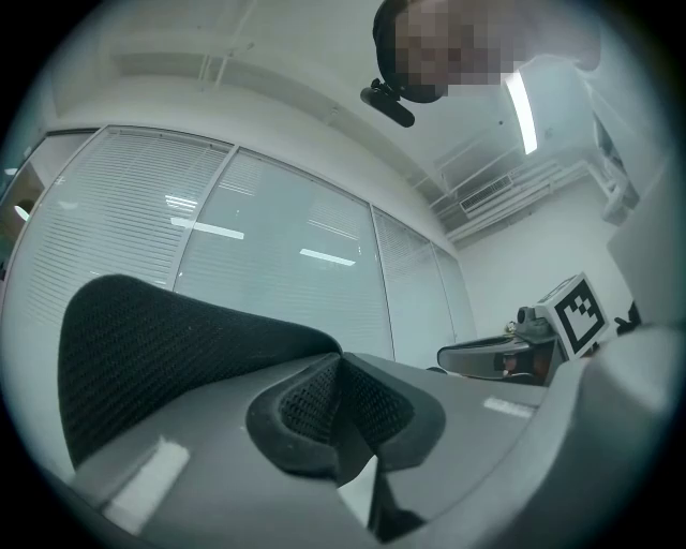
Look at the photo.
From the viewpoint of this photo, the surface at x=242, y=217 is 64.0 cm away.
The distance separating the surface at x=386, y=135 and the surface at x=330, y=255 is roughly 191.1 cm.
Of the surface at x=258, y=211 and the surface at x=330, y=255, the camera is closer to the surface at x=258, y=211.
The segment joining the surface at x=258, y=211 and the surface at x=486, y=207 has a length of 303.0 cm.
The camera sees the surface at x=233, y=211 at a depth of 62.0 cm.
